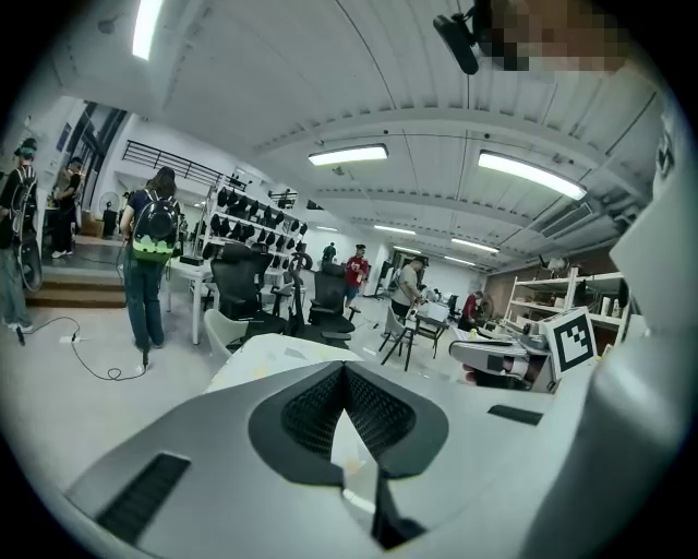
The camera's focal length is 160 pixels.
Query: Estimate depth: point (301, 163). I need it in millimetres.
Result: 2823 mm
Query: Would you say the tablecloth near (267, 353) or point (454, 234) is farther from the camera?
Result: Point (454, 234)
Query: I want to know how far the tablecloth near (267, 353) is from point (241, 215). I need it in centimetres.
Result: 262.9 cm
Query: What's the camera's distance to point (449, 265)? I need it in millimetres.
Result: 5591 mm
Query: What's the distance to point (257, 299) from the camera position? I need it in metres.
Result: 1.711 m
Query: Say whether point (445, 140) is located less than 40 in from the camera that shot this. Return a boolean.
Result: False
